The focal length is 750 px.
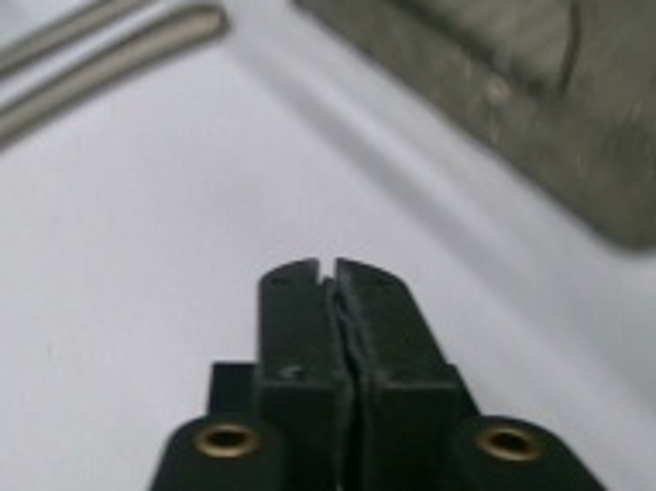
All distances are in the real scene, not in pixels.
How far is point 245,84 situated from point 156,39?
0.038 m

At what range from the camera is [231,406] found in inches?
3.03

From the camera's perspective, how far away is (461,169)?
215 millimetres

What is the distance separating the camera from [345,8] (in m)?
0.236

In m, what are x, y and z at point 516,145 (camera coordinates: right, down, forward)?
(0.050, -0.026, 0.206)

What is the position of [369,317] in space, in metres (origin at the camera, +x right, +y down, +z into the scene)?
(0.004, 0.008, 0.085)

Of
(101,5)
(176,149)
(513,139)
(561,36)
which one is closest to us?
(561,36)

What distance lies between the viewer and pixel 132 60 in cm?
24.4

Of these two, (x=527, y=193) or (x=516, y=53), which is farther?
(x=527, y=193)

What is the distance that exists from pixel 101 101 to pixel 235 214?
0.068 metres

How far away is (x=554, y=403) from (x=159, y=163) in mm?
128

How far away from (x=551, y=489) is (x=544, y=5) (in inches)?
5.21

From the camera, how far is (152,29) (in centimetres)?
25.3

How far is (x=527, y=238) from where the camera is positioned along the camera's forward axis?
20.1 centimetres

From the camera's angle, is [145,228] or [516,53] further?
[145,228]

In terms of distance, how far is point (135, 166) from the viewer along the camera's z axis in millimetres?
222

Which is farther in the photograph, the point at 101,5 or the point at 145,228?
the point at 101,5

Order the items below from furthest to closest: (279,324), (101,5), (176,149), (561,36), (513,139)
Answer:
1. (101,5)
2. (176,149)
3. (513,139)
4. (561,36)
5. (279,324)

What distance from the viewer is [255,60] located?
0.246 m

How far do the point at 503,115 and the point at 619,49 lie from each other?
4.4cm

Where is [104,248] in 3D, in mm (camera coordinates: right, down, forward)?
(-63, 1, 205)

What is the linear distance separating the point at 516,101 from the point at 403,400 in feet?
0.459

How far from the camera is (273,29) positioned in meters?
0.255
